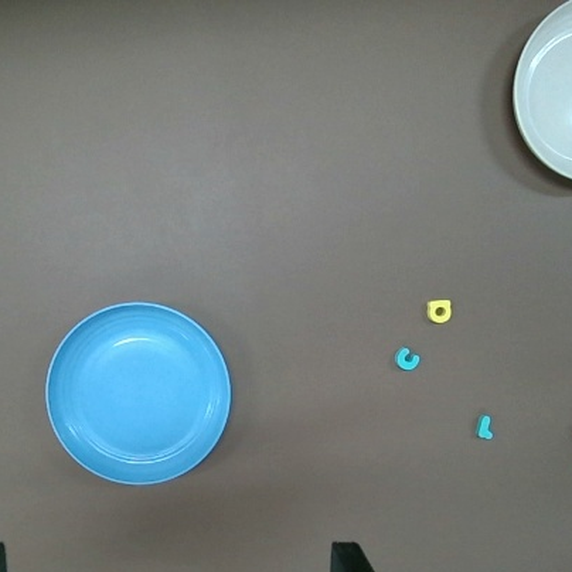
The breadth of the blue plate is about 19.6 cm.
